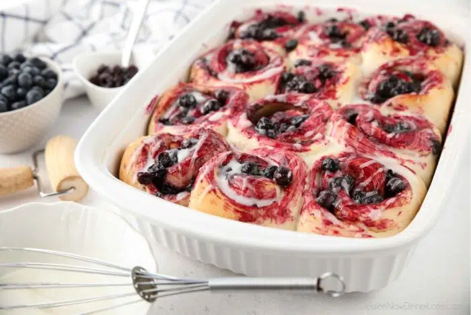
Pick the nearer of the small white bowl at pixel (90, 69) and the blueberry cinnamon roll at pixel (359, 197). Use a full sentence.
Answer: In the comparison between the small white bowl at pixel (90, 69) and the blueberry cinnamon roll at pixel (359, 197), the closer to the camera is the blueberry cinnamon roll.
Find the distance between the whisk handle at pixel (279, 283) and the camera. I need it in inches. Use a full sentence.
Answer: In camera coordinates, the whisk handle at pixel (279, 283) has a depth of 20.3 in.
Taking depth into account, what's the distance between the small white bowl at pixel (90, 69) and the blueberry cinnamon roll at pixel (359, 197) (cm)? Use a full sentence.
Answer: From the small white bowl at pixel (90, 69) to the blueberry cinnamon roll at pixel (359, 197) it is 36.0 cm.
